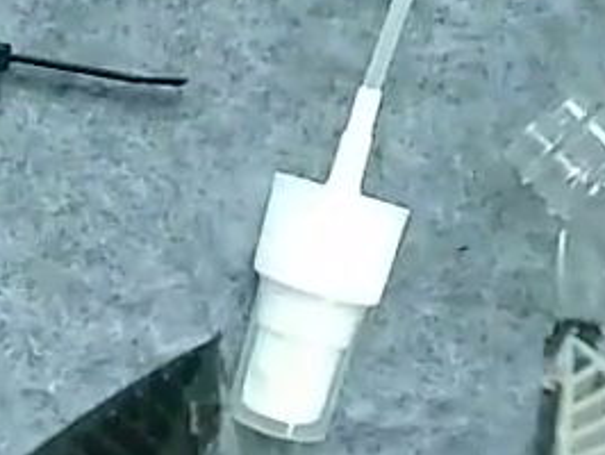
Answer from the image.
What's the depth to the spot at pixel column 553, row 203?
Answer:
Depth: 18cm.
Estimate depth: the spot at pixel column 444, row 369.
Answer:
The camera is 18cm from the spot at pixel column 444, row 369.
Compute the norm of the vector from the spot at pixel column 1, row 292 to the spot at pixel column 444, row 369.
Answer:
That's roughly 8cm.
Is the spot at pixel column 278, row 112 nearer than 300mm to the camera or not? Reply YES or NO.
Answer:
YES.
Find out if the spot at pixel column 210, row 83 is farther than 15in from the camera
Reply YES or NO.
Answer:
NO.
